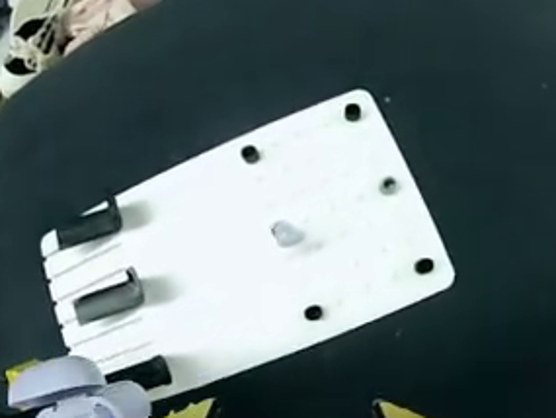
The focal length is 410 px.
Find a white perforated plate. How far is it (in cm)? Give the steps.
Position in the image: (231, 295)
Edges: (198, 157), (280, 356)
Size in pixels = sqrt((280 - 198)^2 + (356 - 157)^2) = 215 px
Physical size ≈ 15.8 cm
Distance = focal length * physical size / size in pixels = 410 * 15.8 / 215 = 30.1 cm
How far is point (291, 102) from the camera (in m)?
0.306
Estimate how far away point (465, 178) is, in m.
0.284
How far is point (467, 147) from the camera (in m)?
0.286
